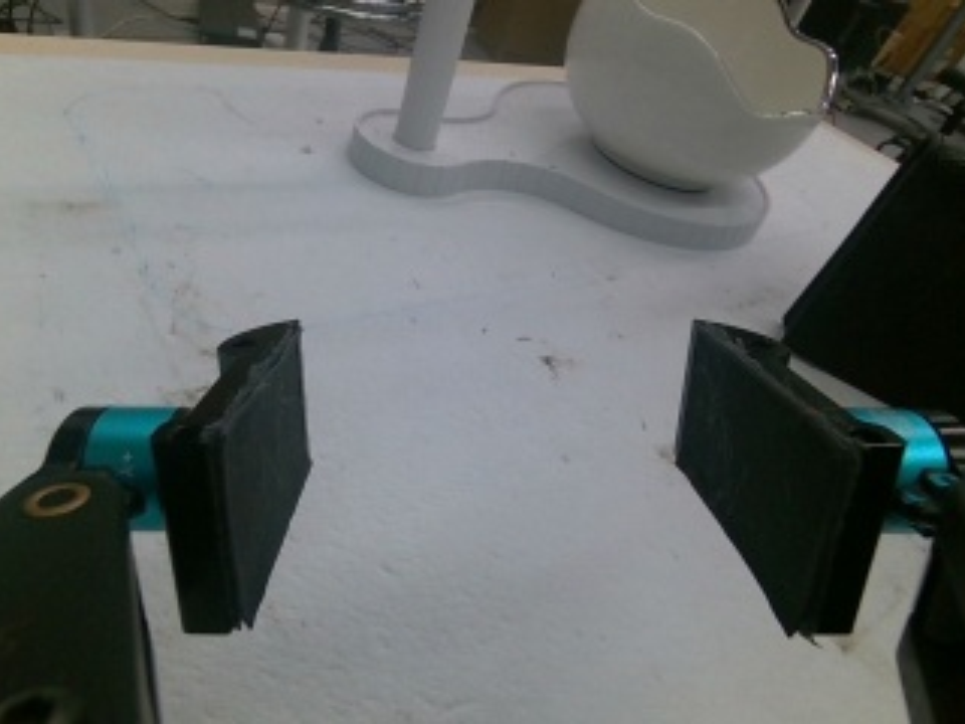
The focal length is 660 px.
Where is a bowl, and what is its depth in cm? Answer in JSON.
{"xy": [704, 92], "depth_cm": 29.1}
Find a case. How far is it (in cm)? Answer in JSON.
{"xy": [957, 285], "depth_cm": 24.1}
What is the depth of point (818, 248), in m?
0.379
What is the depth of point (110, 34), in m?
1.816
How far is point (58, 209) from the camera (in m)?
0.227
